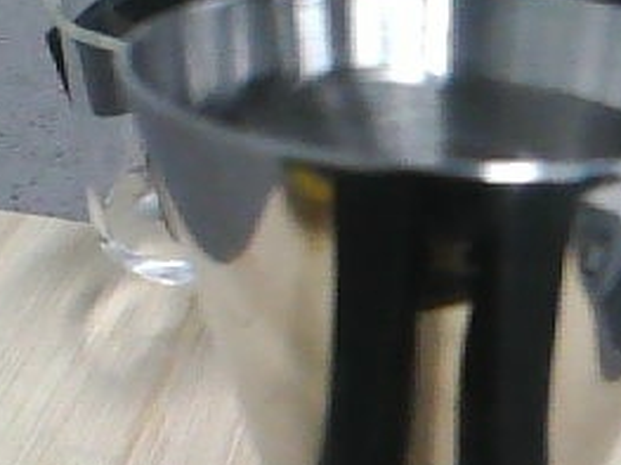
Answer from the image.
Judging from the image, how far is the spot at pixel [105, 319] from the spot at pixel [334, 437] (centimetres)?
23.2
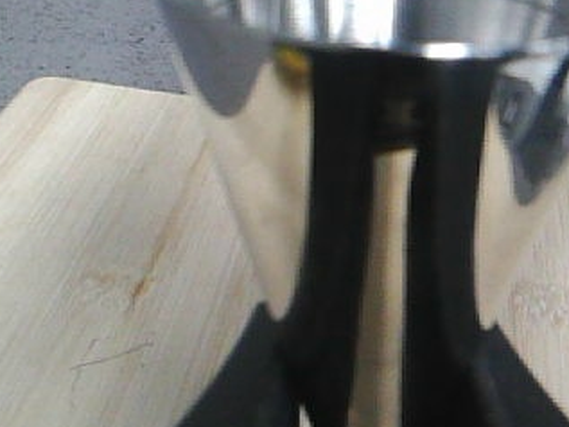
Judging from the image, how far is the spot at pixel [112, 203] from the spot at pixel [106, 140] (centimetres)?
3.5
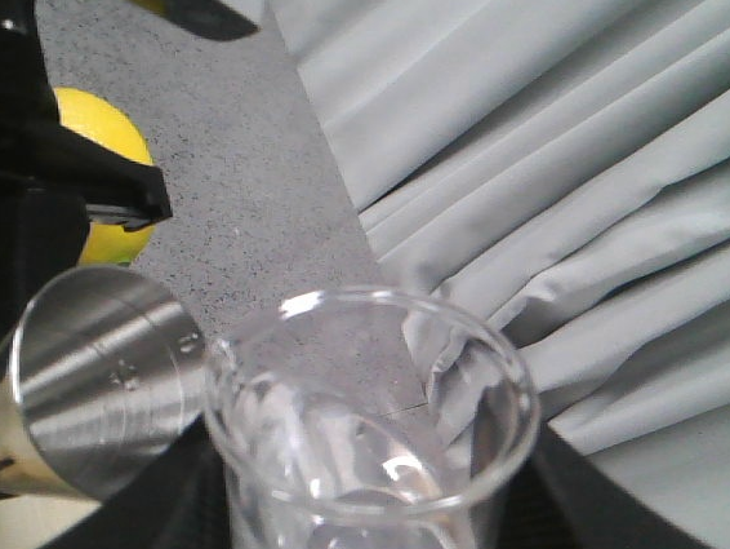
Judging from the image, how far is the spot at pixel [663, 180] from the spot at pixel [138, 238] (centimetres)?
38.0
